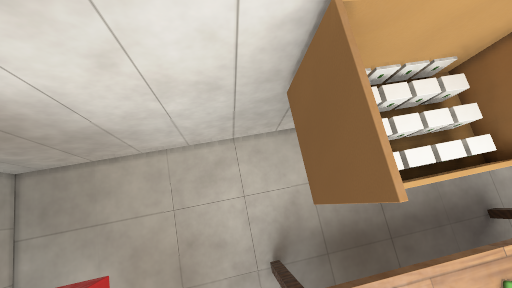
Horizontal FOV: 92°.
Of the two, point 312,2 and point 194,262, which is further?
point 194,262

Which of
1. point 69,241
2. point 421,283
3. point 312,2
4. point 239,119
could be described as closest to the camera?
point 312,2

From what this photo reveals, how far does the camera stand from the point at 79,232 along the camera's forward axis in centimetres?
147.1

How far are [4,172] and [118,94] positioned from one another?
1.192m

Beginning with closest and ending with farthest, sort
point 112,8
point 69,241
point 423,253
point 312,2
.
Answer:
point 112,8
point 312,2
point 69,241
point 423,253

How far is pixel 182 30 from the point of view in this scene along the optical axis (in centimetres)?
62.5

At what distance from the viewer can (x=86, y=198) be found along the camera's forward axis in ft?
4.988

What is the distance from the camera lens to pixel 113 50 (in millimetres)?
645

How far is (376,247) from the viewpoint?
1615mm

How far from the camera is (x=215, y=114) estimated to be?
1.219 metres

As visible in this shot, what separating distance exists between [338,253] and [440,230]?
0.740 meters

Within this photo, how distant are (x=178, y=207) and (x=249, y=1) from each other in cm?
131.0

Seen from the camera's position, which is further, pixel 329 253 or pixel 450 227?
pixel 450 227

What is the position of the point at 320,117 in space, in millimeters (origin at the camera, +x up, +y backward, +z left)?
(77, -718, -187)

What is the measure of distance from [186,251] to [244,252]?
0.351 meters

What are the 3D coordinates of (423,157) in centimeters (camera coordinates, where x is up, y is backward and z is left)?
(-4.5, -82.9, -55.9)

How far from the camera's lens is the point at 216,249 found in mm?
1520

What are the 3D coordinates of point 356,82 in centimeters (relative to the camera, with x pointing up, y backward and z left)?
(12.7, -51.2, -20.7)

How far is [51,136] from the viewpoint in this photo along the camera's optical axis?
42.80 inches

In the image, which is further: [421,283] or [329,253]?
[329,253]

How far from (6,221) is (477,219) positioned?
9.747ft

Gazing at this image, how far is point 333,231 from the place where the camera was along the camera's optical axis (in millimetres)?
1614

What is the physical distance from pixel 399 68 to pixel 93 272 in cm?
186.6
